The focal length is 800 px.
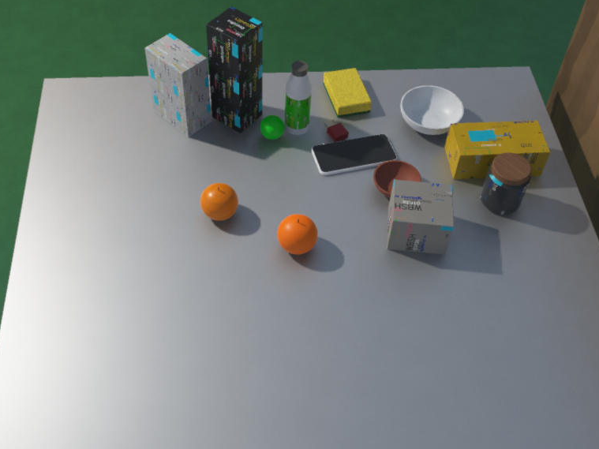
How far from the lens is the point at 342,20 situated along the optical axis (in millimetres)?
2773

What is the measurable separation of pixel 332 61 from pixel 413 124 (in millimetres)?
1157

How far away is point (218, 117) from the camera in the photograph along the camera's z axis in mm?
1565

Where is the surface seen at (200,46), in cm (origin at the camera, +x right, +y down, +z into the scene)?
(-32.9, -59.3, 265.6)

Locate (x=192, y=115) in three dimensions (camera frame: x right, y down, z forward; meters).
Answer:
(-0.203, -0.207, 1.512)

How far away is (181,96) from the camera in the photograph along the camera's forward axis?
146.7cm

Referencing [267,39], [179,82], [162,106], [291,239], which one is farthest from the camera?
[267,39]

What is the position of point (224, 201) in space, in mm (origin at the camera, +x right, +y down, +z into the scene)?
(-129, -39, 1372)

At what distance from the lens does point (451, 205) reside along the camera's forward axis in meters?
1.353

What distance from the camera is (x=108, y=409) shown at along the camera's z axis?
3.877 feet

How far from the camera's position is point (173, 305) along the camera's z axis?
51.16 inches

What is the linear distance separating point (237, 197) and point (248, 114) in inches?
8.72

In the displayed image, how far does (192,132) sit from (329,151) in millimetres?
268

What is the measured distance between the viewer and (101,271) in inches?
52.64

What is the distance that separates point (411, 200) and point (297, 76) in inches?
12.46

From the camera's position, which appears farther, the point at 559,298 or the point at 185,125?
the point at 185,125

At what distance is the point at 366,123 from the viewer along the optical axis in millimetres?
1584

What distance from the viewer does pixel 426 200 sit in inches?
53.51

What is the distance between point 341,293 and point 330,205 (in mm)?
193

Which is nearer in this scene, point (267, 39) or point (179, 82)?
point (179, 82)

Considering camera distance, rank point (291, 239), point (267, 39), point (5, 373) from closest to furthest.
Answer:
1. point (5, 373)
2. point (291, 239)
3. point (267, 39)

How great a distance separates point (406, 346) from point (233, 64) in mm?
584

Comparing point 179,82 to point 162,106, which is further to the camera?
point 162,106
